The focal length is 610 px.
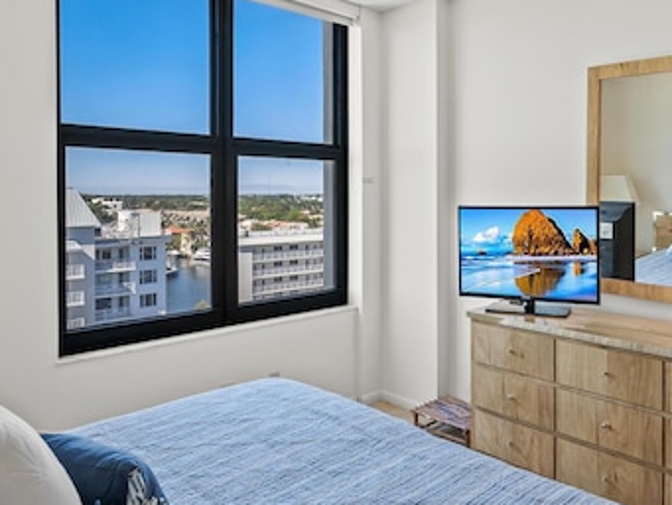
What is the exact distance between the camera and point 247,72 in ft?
11.6

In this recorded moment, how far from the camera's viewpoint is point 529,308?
290 centimetres

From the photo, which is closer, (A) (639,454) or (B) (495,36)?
(A) (639,454)

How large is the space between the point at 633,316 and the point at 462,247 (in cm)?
91

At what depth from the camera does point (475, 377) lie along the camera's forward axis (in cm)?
296

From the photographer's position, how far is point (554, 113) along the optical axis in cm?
307

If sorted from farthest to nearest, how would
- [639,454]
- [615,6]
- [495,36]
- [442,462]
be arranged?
[495,36] > [615,6] > [639,454] > [442,462]

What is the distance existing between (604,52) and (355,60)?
160 cm

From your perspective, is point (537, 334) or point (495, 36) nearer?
point (537, 334)

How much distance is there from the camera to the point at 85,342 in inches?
120

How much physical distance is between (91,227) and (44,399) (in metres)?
0.79

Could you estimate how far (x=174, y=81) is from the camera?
3.27 metres

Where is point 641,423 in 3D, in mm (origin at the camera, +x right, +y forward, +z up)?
(1207, 2298, -670)

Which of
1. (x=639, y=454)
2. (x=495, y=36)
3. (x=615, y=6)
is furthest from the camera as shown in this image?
(x=495, y=36)

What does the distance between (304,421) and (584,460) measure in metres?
1.26

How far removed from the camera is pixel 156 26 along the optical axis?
3.21m

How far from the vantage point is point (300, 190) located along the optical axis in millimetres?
3847

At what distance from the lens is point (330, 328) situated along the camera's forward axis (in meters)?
3.88

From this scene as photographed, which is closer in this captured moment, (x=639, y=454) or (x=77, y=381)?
(x=639, y=454)

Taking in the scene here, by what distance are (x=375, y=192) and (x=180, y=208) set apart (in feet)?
4.11

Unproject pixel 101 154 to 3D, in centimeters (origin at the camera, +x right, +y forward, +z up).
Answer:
(-111, 309, 48)

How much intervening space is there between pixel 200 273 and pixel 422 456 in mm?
1975

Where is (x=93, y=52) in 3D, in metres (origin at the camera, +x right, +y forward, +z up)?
(-1.15, 3.05, 0.98)
